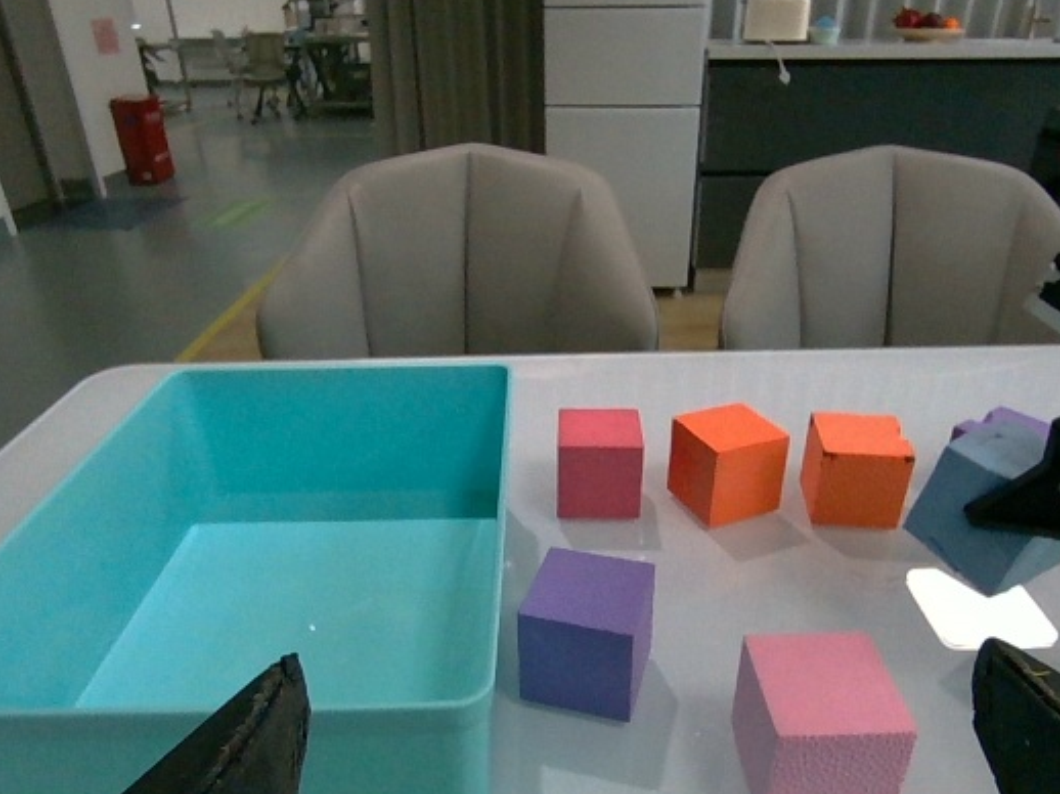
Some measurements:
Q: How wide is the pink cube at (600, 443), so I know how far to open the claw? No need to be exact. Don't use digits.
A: six centimetres
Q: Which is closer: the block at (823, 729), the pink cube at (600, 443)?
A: the block
